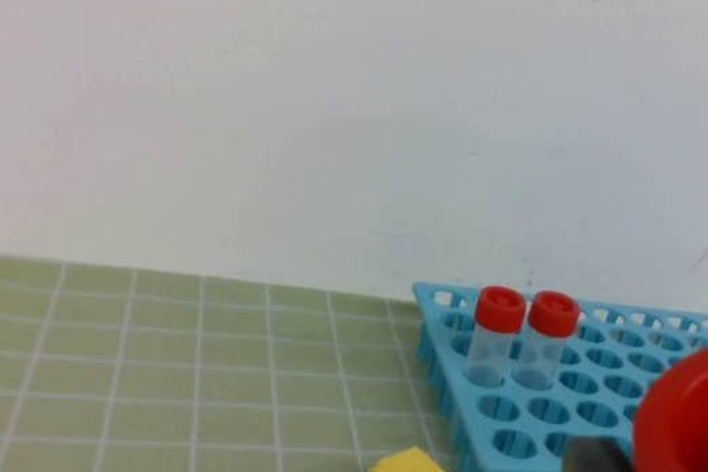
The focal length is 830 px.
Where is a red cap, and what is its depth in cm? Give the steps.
Location: (498, 305)
Opposite edges: (476, 303), (523, 315)
Size in the image = √((523 − 476)² + (315 − 303)²) = 49 px
True size ≈ 2.9 cm
Distance = focal length × true size ÷ size in the image = 830 × 2.9 ÷ 49 = 49.1 cm
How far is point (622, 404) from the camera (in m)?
0.54
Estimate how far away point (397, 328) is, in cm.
66.7
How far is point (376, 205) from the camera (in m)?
0.66
